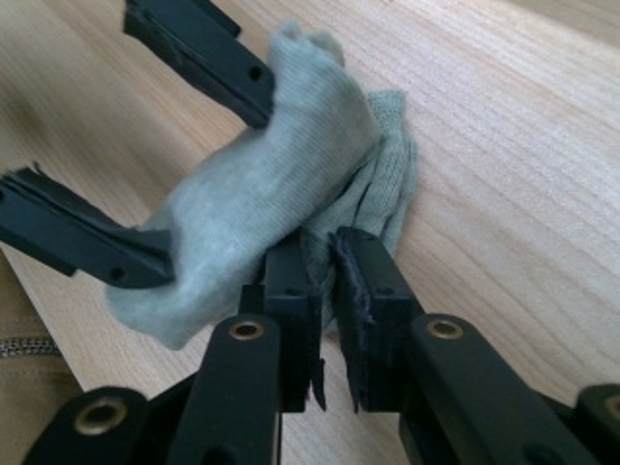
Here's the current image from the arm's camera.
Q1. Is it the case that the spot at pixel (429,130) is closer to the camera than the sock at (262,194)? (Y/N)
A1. N

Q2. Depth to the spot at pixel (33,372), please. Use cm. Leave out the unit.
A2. 15.9

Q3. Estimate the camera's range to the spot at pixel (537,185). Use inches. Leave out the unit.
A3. 4.3

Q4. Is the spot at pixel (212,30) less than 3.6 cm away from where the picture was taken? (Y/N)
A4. N

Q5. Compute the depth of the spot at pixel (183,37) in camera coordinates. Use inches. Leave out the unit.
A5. 3.2

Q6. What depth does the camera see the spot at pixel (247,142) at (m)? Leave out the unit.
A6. 0.081

